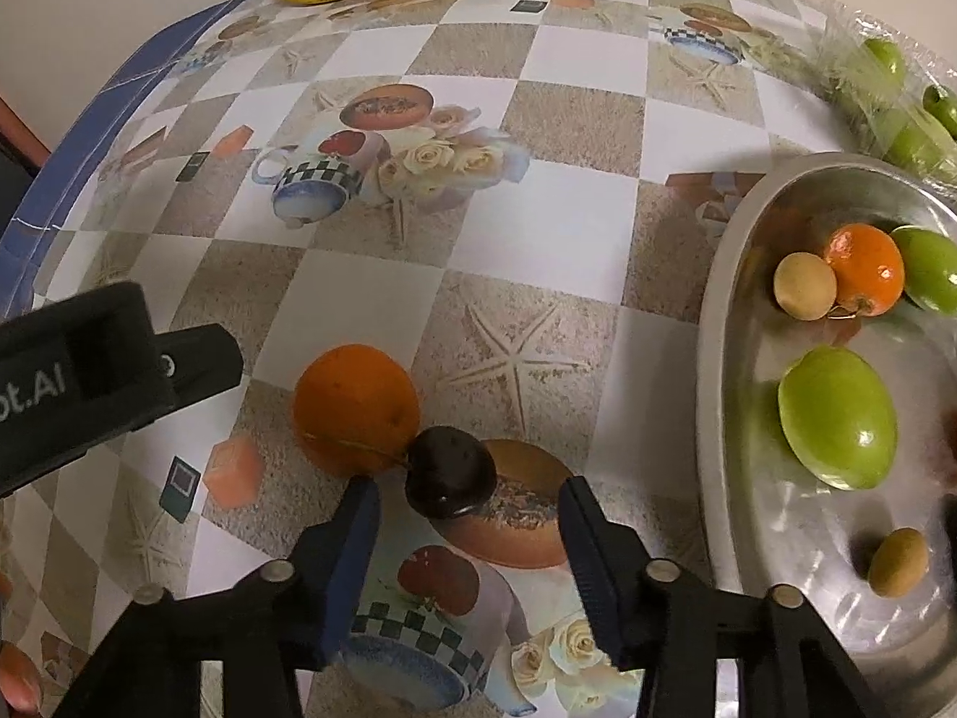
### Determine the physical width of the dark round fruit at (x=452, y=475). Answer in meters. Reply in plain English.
The dark round fruit at (x=452, y=475): about 0.026 m.

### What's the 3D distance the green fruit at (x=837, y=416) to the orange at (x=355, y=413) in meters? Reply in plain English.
Around 0.142 m.

